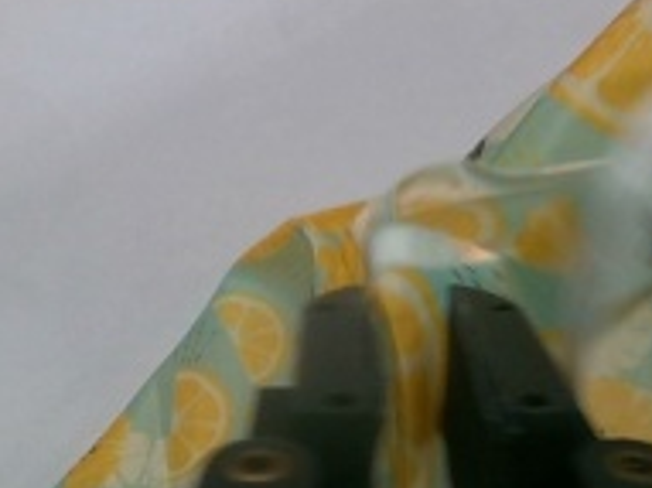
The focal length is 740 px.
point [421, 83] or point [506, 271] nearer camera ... point [506, 271]
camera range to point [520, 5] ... 34.9 cm
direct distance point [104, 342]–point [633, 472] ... 19.8 cm
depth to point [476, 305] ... 9.9 cm
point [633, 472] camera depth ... 6.7 cm
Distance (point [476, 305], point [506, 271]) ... 2.3 cm
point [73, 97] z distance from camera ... 27.4 cm
